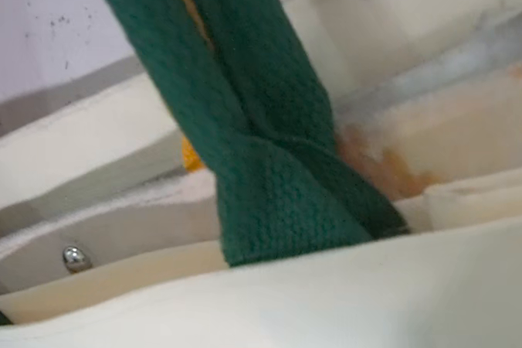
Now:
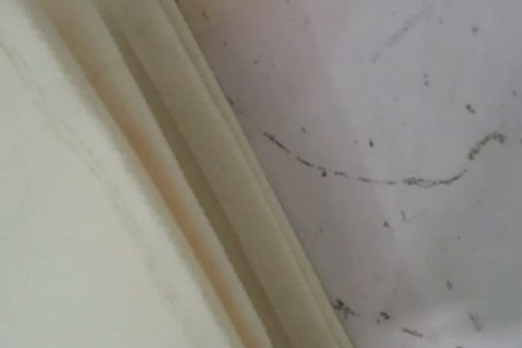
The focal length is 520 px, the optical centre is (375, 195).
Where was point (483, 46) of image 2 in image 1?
out of view
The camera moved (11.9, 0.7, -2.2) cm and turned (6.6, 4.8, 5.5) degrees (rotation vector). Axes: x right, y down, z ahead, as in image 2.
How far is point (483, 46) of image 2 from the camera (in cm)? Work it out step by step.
In image 1: out of view, so can't triangulate
Estimated depth: about 10.3 cm
